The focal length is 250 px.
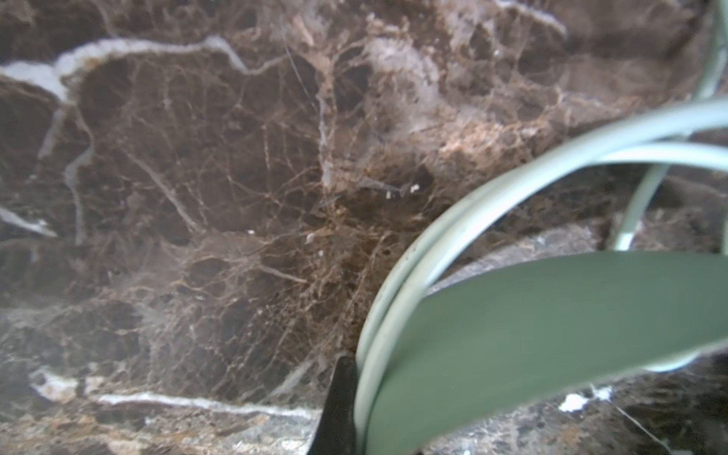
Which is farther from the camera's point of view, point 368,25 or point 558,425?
point 558,425

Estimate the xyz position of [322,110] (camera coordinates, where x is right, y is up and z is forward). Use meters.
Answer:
(-0.013, 0.036, 0.083)

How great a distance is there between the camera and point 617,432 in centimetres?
10.5

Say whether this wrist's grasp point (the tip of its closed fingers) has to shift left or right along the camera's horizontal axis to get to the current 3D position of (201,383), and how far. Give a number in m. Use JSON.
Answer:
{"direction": "left", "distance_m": 0.060}

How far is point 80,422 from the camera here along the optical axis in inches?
3.87

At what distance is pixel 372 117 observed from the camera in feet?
0.28

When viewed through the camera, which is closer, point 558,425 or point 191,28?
point 191,28

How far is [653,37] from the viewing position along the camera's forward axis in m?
0.08

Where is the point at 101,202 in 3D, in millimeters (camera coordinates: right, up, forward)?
(-88, 8, 86)

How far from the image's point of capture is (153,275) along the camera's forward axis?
0.09m

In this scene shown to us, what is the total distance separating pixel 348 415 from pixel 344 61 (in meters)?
0.10

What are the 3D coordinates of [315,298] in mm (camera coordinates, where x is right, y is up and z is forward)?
(-16, -24, 93)

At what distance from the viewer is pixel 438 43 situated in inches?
3.20

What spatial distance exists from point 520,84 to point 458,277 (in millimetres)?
64

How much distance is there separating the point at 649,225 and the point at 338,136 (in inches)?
4.56

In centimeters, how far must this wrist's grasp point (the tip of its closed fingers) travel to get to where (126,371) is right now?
8.7

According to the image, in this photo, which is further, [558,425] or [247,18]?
[558,425]

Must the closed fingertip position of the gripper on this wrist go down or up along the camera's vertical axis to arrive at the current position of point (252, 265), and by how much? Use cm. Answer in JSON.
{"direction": "up", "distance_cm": 3.8}

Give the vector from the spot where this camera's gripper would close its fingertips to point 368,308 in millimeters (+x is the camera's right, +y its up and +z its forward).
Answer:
(4, 23, 0)

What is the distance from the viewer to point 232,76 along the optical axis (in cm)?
8.1

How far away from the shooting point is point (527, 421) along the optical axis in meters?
0.10

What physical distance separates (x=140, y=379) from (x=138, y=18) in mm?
116

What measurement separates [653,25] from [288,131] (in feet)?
0.40

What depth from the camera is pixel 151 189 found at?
8.6 cm

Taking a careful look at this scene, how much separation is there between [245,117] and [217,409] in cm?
10.3
